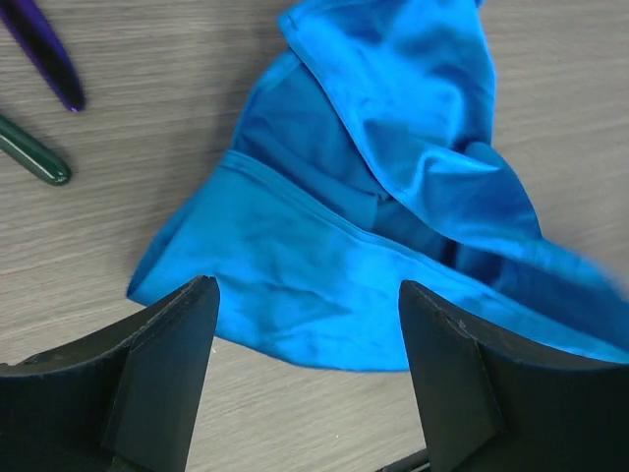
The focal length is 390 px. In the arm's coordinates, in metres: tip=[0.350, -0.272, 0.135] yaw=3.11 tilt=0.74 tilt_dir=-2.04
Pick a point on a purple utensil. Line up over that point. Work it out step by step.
Purple utensil: pixel (25, 20)
Spot straight below the gripper: (256, 241)
Offset right in the image ≈ -0.105 m
Offset up in the image ≈ 0.113 m
Image right, in the arm's axes = (cos(yaw), sin(yaw)) = (cos(3.11), sin(3.11)) = (-1.000, 0.032)
Image up, in the arm's axes = (-sin(yaw), cos(yaw)) = (-0.032, -1.000)
Move = offset right · image right + offset up · image up = -0.105 · (-1.000, 0.032) + 0.113 · (-0.032, -1.000) = (0.101, -0.116) m
Target = tip + move = (0.350, -0.272) + (0.101, -0.116) = (0.451, -0.388) m
Distance to move = √(0.101² + (-0.116)²) = 0.154 m
Lined up already (within 0.02 m)? 0.154 ≥ 0.02, so no
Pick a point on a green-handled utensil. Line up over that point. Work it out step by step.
Green-handled utensil: pixel (18, 143)
Spot straight below the gripper: (256, 241)
Offset right in the image ≈ -0.115 m
Offset up in the image ≈ 0.054 m
Image right, in the arm's axes = (cos(yaw), sin(yaw)) = (cos(3.11), sin(3.11)) = (-1.000, 0.032)
Image up, in the arm's axes = (-sin(yaw), cos(yaw)) = (-0.032, -1.000)
Move = offset right · image right + offset up · image up = -0.115 · (-1.000, 0.032) + 0.054 · (-0.032, -1.000) = (0.113, -0.058) m
Target = tip + move = (0.350, -0.272) + (0.113, -0.058) = (0.463, -0.330) m
Distance to move = √(0.113² + (-0.058)²) = 0.127 m
Lined up already (within 0.02 m)? 0.127 ≥ 0.02, so no
